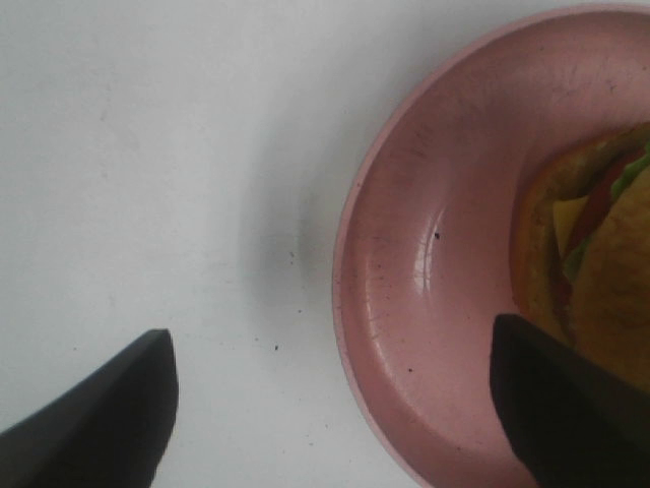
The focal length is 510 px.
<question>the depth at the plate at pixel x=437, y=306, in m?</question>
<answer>0.207</answer>
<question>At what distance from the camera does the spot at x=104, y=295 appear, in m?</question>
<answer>0.194</answer>
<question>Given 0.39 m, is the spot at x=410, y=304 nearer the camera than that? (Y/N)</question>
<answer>Y</answer>
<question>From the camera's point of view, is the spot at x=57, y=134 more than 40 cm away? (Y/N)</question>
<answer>N</answer>
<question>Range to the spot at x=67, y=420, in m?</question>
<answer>0.081</answer>
